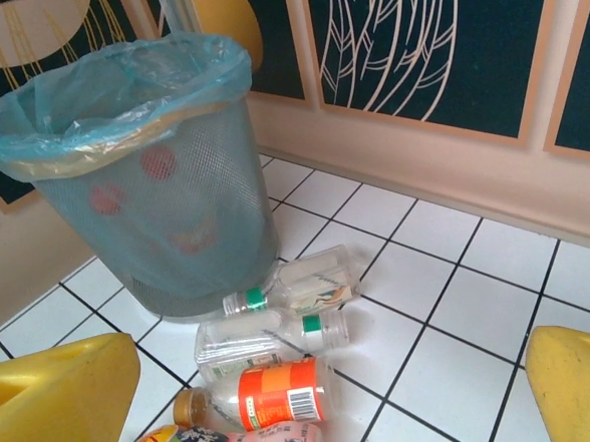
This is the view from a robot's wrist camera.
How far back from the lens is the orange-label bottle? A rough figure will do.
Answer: 36 centimetres
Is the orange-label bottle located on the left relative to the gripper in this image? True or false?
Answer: True
